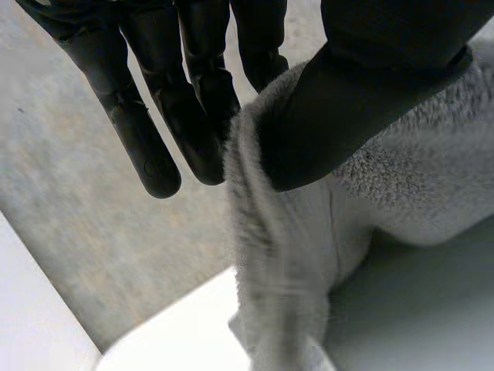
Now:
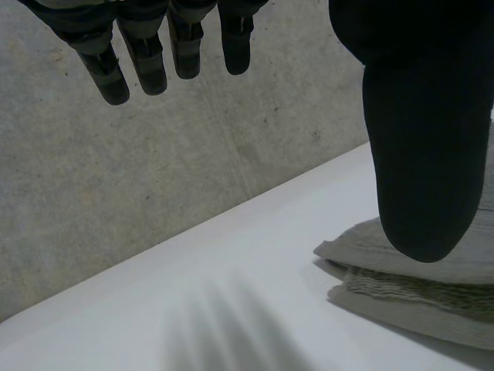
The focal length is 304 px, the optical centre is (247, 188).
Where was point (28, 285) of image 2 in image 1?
[132, 307]
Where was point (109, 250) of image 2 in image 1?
[199, 267]
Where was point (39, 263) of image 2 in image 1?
[139, 285]
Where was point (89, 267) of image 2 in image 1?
[182, 286]
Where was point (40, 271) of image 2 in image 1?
[140, 293]
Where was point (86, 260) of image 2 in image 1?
[180, 280]
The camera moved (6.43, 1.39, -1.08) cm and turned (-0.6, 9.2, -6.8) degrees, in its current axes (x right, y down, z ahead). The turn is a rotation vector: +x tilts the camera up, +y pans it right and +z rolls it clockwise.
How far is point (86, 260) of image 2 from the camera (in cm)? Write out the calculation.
Match in image 1: (180, 280)
Lens distortion: small
With the camera's turn undone = (180, 280) rotated by (0.6, -9.2, 6.8) degrees = (116, 269)
Shift in x = 116 - 86 = 30 px
Pixels from centre = 116 - 247 = -131 px
Depth = (focal length * move right - pixels from centre * move ahead) / shift = (304 * 6.43 - (-131) * (-1.08)) / 30 = (1954.72 - 141.48) / 30 = 1813.24 / 30 = 60.4 cm
